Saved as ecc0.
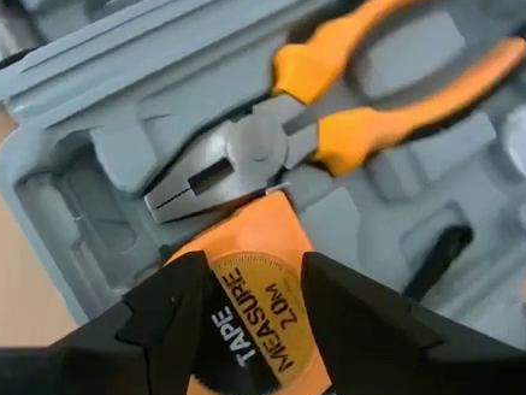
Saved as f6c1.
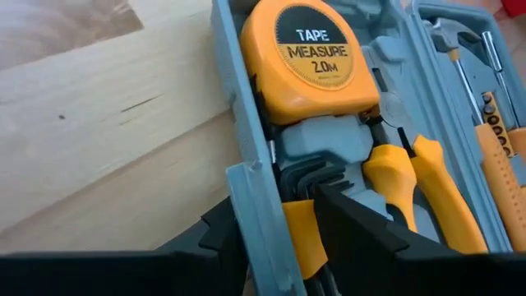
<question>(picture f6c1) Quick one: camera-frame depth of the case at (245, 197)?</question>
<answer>The case at (245, 197) appears at a camera distance of 8.2 cm.</answer>
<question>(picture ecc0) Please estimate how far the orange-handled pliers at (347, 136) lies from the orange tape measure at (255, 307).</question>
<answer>Measured in 3D, the distance from the orange-handled pliers at (347, 136) to the orange tape measure at (255, 307) is 5.6 cm.</answer>
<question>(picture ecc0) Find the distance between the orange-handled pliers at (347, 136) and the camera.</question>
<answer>Looking through the camera, the orange-handled pliers at (347, 136) are about 11.7 cm away.</answer>
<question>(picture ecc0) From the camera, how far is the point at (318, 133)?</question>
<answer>The point at (318, 133) lies at roughly 11.5 cm from the camera.</answer>
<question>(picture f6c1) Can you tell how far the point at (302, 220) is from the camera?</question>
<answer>Looking through the camera, the point at (302, 220) is about 9.1 cm away.</answer>
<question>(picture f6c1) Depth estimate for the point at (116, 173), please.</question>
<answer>The point at (116, 173) lies at roughly 9.4 cm from the camera.</answer>
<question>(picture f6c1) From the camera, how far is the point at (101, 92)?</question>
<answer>Relative to the camera, the point at (101, 92) sits at a depth of 9.8 cm.</answer>
